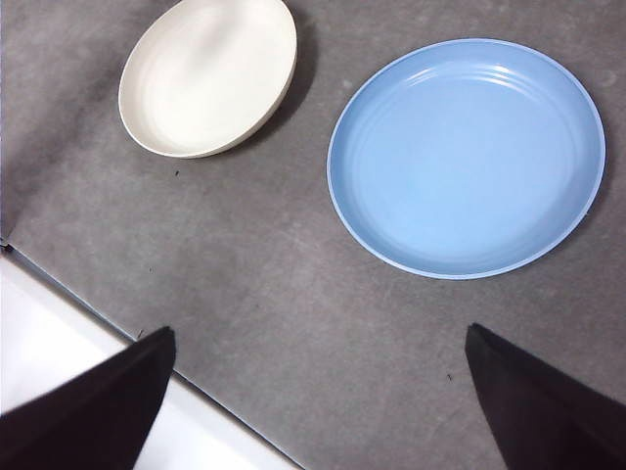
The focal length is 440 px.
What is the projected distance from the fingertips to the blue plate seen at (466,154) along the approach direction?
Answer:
About 250 mm
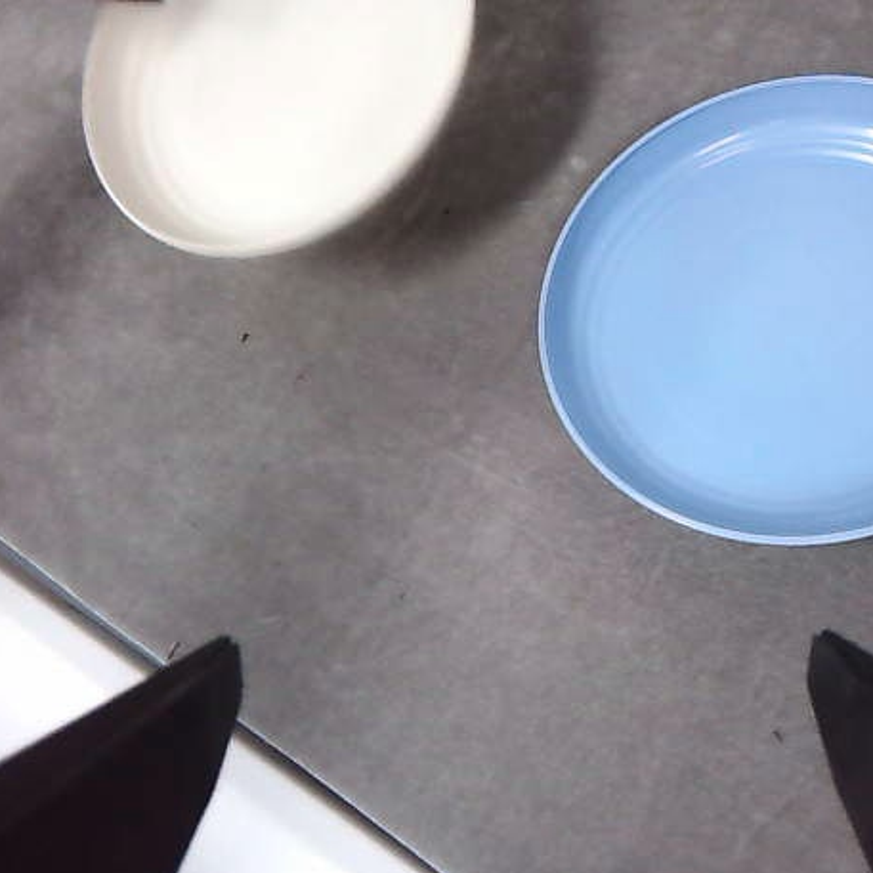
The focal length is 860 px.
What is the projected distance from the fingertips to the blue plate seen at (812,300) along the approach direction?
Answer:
About 249 mm
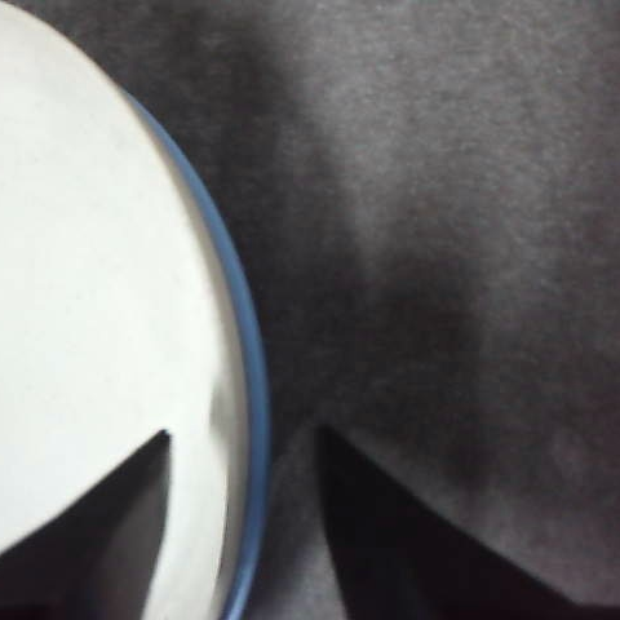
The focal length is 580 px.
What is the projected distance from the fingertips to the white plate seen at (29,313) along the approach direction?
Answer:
About 52 mm
